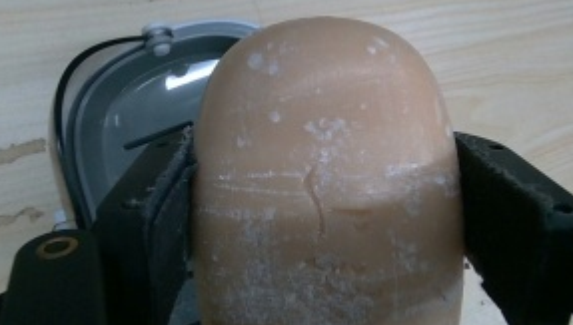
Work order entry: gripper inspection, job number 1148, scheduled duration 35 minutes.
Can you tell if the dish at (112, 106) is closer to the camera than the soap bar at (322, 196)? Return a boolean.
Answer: False
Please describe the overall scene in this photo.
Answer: A smooth, tan object with a rounded end, resembling a bar of soap, is positioned between two dark gripper jaws. Its surface bears whitish marks and a small crack. Behind it, a grey, rounded container rests on a pale surface with a wood grain.
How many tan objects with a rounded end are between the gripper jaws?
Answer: One.
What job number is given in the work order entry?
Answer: The job number given is 1148.
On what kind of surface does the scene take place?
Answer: A pale wood-grain surface.
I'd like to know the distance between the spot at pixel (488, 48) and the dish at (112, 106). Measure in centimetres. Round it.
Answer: 20 cm.
